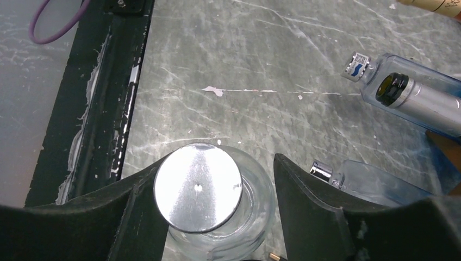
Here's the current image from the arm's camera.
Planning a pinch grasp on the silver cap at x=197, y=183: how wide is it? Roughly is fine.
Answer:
Just about 30 mm.
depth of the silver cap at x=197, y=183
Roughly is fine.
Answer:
I'd say 83 mm.
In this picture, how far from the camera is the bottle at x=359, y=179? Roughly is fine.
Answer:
The bottle at x=359, y=179 sits about 231 mm away.
